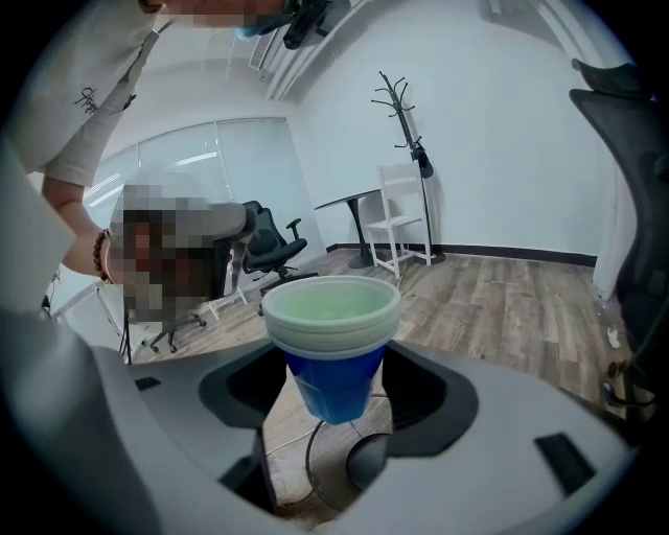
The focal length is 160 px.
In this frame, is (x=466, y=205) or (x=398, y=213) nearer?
(x=466, y=205)

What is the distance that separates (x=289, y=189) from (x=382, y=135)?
4.835ft

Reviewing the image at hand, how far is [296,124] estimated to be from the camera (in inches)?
80.21

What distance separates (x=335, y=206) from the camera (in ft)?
7.383

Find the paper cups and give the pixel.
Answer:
[332,340]

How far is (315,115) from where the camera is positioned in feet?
5.733

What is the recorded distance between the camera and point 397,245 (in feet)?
5.581

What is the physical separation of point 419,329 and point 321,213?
88.39 inches

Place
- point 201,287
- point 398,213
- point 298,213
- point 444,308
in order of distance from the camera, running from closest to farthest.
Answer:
1. point 201,287
2. point 444,308
3. point 398,213
4. point 298,213

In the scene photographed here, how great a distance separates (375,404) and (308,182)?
2.702 metres

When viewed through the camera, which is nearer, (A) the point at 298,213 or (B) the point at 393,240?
(B) the point at 393,240

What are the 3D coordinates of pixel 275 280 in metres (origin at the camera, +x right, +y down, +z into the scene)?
(-0.757, 0.242, 1.930)

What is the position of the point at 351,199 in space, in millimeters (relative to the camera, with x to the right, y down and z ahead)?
(147, -539, 1294)

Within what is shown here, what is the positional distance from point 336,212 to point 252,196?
1211mm

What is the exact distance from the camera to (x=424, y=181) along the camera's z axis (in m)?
1.210

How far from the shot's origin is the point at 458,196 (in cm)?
105.0

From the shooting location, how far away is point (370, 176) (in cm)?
158.0

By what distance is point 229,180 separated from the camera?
167.6 centimetres
